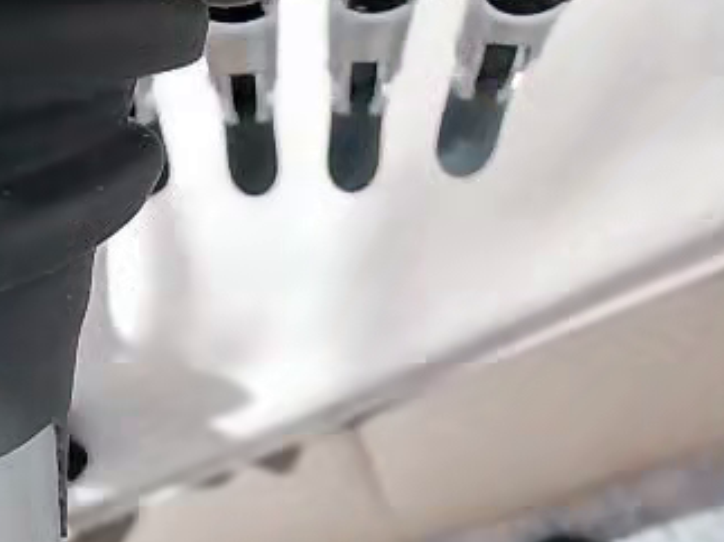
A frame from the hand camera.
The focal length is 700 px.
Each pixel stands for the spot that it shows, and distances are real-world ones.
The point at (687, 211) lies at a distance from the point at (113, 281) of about 9.5 in.
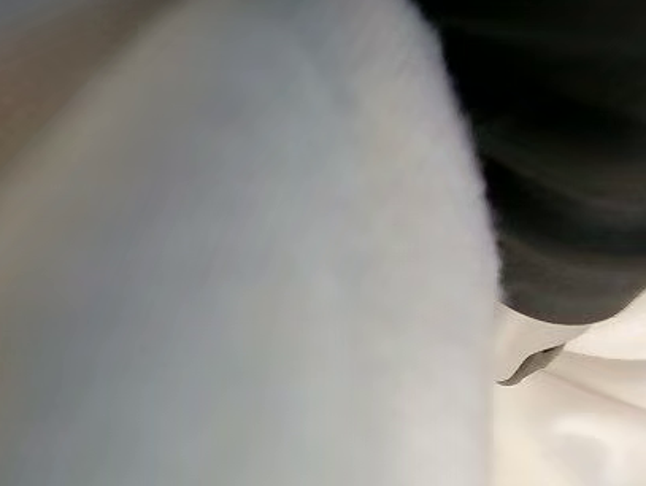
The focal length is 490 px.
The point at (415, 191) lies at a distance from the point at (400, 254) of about 0.3 in.
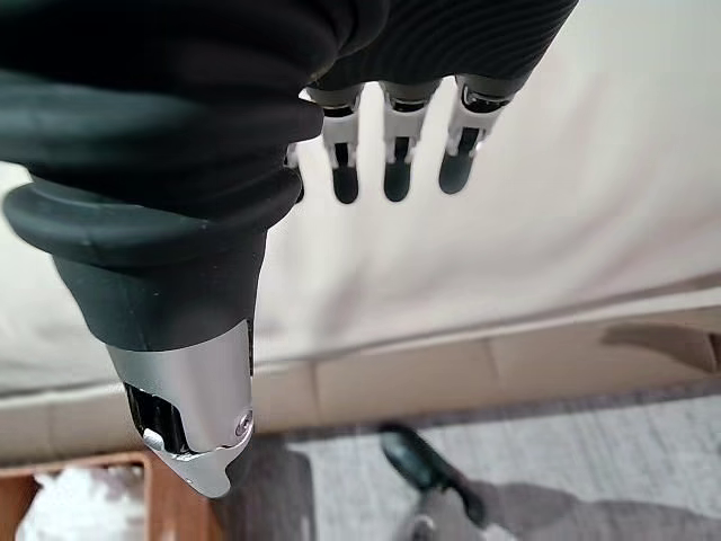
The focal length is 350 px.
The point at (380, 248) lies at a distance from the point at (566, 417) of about 19.2 in.
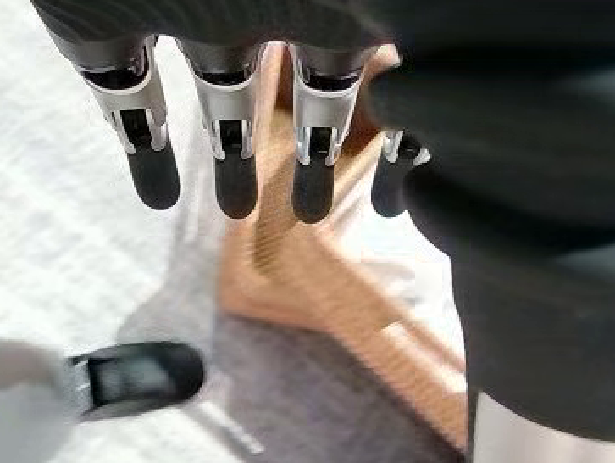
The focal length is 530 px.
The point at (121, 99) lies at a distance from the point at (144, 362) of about 14.8 in.
